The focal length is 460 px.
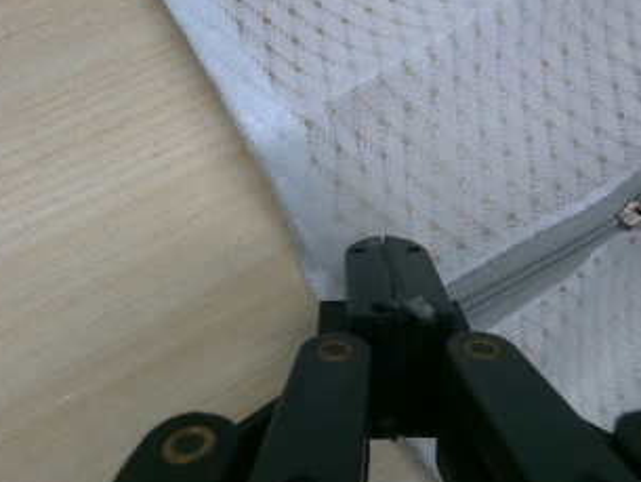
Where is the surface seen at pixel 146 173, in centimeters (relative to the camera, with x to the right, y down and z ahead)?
(-3.9, -1.5, 10.6)

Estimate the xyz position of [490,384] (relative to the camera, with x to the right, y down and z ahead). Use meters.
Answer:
(0.021, 0.018, 0.055)

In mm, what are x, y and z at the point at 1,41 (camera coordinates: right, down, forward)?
(-68, -43, 101)

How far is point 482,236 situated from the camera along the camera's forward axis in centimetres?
12.0

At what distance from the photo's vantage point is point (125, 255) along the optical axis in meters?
0.104

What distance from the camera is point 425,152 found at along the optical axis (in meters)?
0.118

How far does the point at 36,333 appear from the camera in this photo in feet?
0.329

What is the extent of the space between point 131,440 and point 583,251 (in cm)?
12.7

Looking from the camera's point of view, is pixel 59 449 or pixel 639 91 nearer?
pixel 59 449

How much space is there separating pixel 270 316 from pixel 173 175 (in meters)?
0.040

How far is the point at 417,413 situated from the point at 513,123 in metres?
0.088

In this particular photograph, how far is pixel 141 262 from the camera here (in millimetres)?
105

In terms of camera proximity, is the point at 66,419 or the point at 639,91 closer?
the point at 66,419

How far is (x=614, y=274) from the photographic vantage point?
0.423ft

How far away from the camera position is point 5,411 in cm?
9.9

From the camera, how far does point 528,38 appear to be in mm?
123

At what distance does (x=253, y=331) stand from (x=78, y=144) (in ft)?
0.187

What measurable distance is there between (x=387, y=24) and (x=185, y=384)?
10.0cm

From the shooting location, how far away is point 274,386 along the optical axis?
0.111 m
